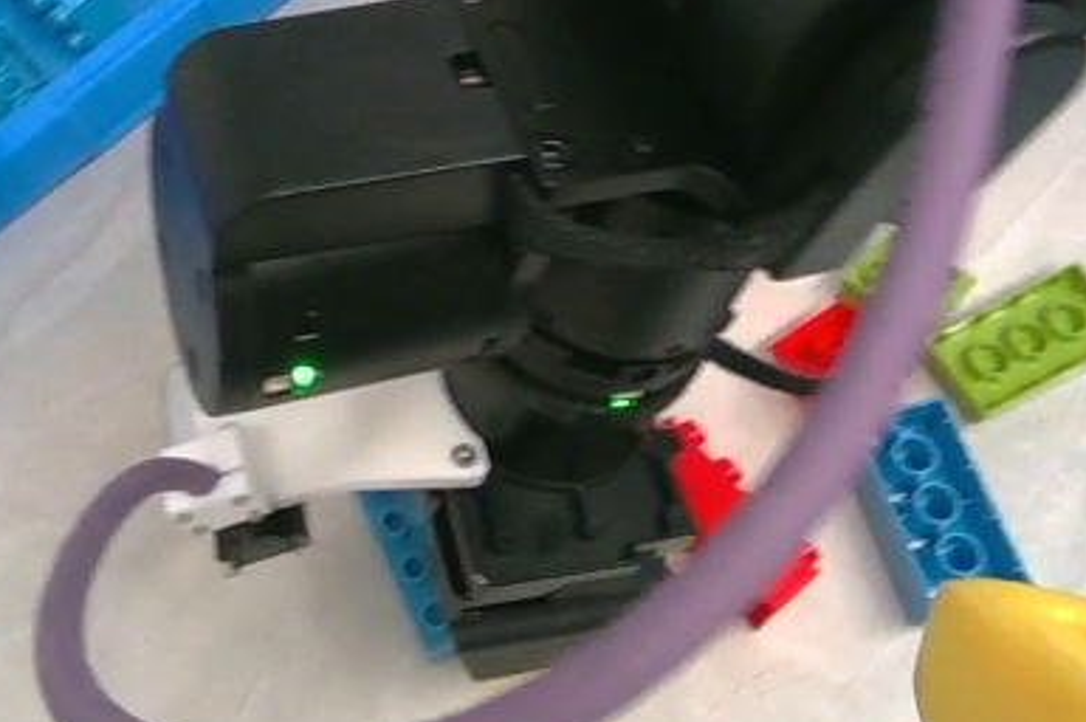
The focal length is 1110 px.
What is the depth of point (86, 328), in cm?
42.8
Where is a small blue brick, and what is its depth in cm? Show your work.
Location: (932, 514)
Edge pixels: (872, 535), (983, 486)
Size in pixels = sqrt((983 - 872)^2 + (535 - 486)^2) = 121 px
Actual size: about 3.7 cm
Depth = focal length * actual size / size in pixels = 1110 * 3.7 / 121 = 33.9 cm
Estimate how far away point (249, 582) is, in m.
0.373
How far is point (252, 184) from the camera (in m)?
0.163
